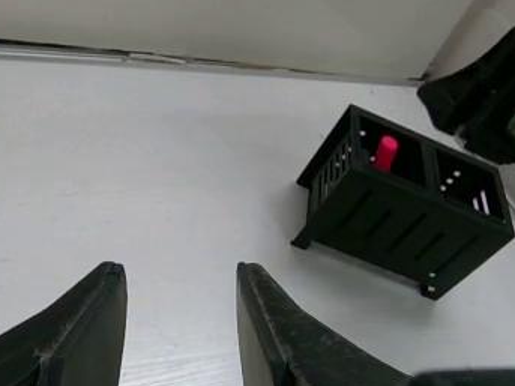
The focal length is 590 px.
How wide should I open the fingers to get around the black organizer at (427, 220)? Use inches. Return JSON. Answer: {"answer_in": 5.7}
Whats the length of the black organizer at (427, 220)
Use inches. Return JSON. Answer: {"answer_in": 8.7}
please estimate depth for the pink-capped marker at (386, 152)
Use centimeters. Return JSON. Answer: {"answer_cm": 59.1}
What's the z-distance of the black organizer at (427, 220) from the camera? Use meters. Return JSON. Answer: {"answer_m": 0.585}
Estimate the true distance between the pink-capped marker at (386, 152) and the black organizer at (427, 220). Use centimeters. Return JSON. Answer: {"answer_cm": 7.9}
